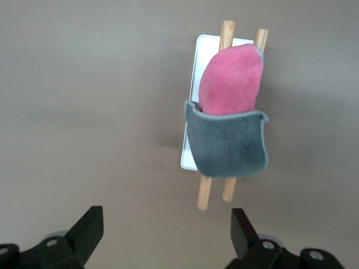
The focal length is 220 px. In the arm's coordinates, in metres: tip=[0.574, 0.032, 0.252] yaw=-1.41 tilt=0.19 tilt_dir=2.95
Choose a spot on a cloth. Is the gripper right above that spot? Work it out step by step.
Cloth: at (229, 112)
Spot straight below the gripper: (184, 134)
Gap right in the image ≈ 0.062 m
Gap up in the image ≈ 0.062 m
Image right, in the arm's axes = (cos(yaw), sin(yaw)) = (cos(-1.41), sin(-1.41)) = (0.160, -0.987)
Image up, in the arm's axes = (-sin(yaw), cos(yaw)) = (0.987, 0.160)
Move = gap right × image right + gap up × image up = 0.062 × (0.160, -0.987) + 0.062 × (0.987, 0.160) = (0.071, -0.051) m
New position = tip + move = (0.574, 0.032) + (0.071, -0.051) = (0.645, -0.019) m
Distance to move = √(0.071² + (-0.051)²) = 0.087 m
Lined up (within 0.02 m)? 0.087 ≥ 0.02, so no
